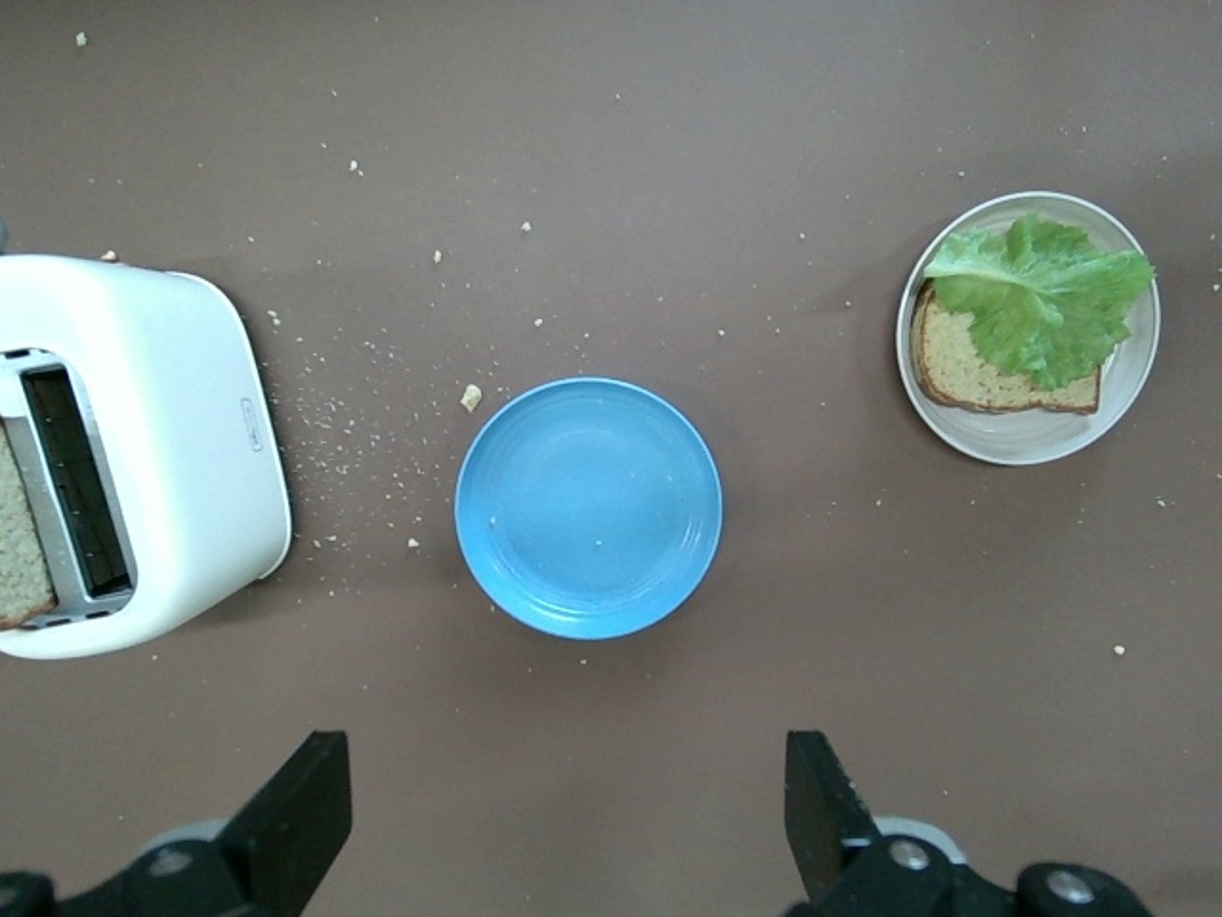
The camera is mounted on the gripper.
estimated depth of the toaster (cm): 40
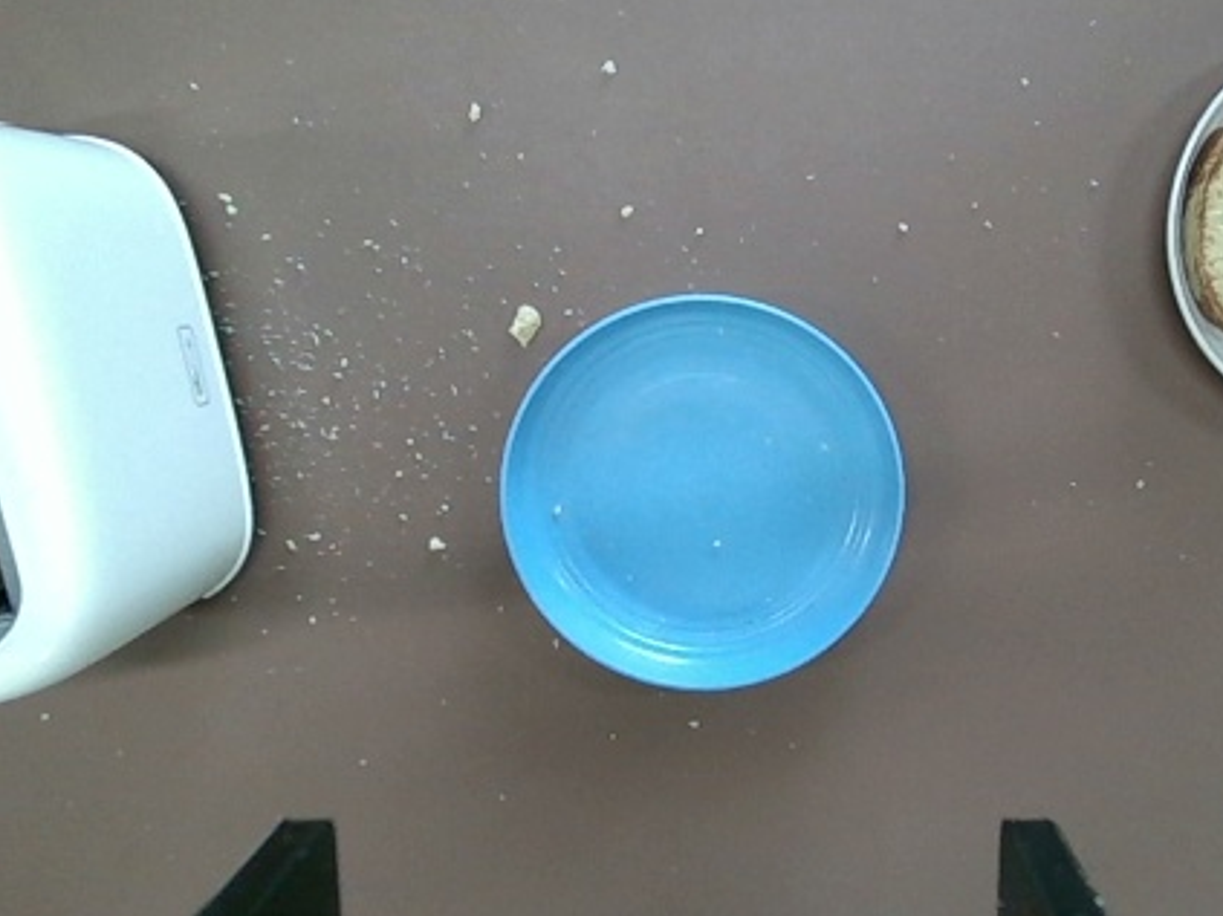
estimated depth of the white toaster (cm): 40
